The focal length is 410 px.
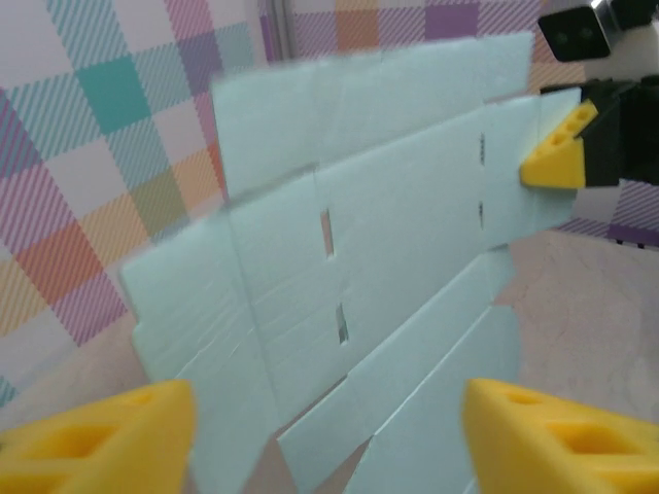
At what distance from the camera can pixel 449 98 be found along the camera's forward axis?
0.208m

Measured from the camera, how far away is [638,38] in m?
0.251

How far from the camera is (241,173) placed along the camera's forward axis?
0.132m

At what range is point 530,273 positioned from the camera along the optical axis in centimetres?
61.0

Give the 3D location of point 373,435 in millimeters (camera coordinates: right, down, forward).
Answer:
(26, 99, 212)

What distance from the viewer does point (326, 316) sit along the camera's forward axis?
0.570ft

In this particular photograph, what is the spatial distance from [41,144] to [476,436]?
59.4cm

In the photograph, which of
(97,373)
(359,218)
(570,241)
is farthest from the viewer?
(570,241)

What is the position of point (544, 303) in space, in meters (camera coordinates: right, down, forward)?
(0.306, 0.076, 0.558)

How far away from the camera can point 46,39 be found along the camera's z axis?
484mm

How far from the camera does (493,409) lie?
7.8cm

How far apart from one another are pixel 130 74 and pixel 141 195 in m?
0.177

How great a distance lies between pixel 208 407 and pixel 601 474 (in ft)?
0.369

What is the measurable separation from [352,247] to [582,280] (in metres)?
0.549

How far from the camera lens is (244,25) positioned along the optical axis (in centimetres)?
75.0

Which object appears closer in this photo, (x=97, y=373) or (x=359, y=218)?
(x=359, y=218)

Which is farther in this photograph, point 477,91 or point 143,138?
point 143,138

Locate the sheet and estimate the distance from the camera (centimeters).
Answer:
[391,237], 19.7 centimeters
